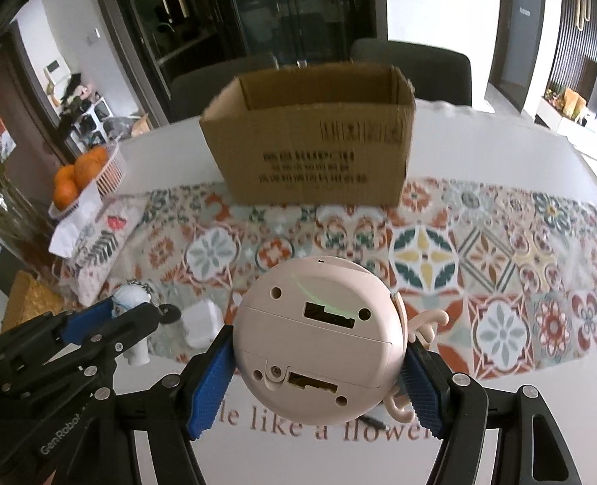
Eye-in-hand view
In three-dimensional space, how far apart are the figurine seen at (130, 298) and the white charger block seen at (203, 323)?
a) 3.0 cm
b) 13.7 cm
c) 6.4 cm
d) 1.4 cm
b

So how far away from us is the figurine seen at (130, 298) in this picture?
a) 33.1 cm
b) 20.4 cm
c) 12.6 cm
c

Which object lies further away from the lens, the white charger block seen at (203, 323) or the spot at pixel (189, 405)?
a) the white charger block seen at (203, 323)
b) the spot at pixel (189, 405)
a

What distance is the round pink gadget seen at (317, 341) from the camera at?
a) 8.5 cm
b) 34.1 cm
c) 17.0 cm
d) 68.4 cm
a

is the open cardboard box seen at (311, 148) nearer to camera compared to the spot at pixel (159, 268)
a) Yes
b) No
a

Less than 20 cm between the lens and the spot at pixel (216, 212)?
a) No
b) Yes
a

